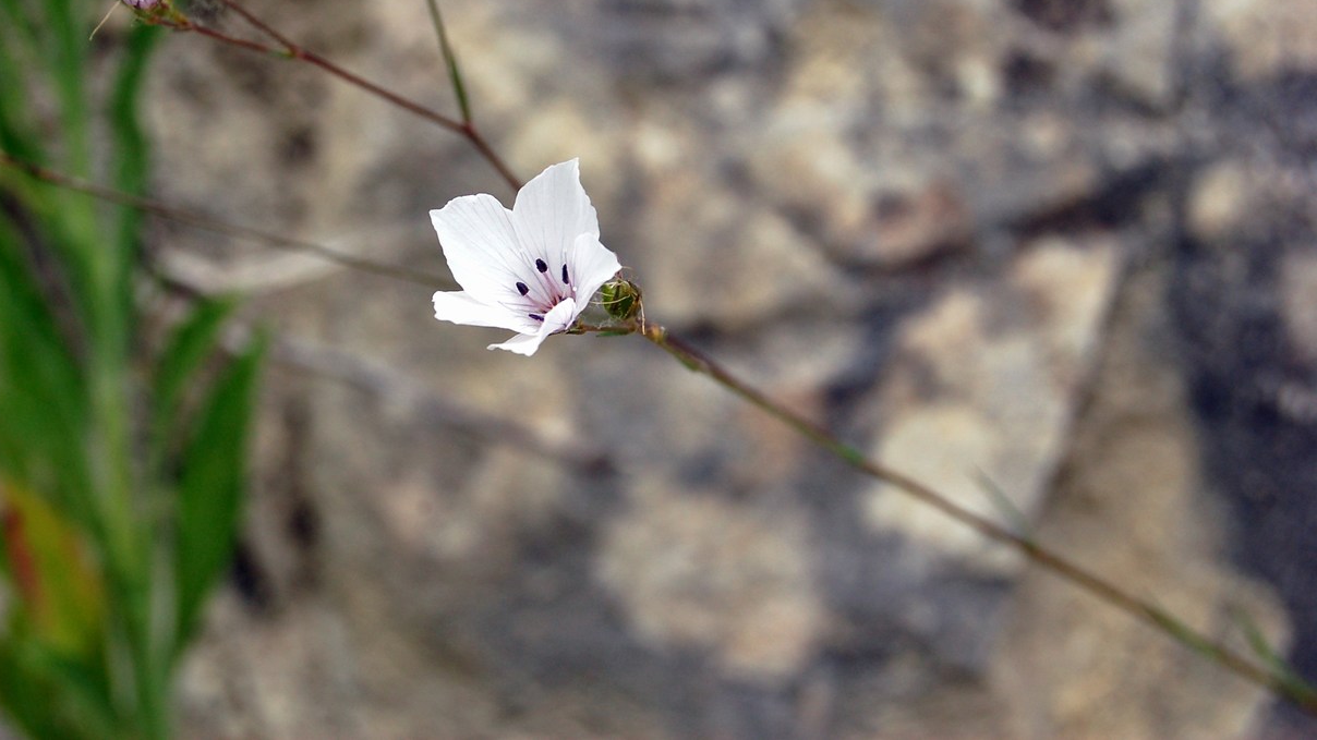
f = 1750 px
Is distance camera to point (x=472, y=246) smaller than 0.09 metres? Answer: No
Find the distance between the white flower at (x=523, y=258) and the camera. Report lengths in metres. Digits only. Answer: 0.198
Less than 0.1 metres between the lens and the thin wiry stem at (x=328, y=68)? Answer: No
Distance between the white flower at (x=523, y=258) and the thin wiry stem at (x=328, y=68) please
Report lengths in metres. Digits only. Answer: 0.032
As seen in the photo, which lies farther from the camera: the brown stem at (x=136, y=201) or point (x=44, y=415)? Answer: point (x=44, y=415)
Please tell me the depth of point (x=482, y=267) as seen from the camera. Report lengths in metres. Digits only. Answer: 0.197
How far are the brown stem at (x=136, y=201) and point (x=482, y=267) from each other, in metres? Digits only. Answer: 0.043
